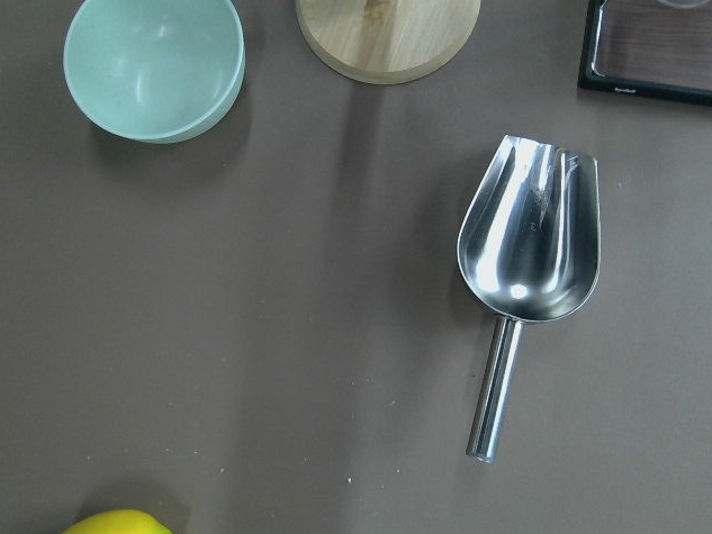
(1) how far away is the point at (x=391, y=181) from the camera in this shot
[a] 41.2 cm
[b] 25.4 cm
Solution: a
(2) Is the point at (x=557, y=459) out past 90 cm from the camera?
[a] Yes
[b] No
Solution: b
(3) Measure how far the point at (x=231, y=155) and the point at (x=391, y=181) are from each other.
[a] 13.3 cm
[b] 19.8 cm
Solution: a
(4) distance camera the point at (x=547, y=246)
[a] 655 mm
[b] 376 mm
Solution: b
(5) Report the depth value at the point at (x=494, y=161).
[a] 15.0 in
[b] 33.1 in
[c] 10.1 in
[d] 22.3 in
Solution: a
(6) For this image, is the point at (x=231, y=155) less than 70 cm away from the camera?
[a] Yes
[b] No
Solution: a
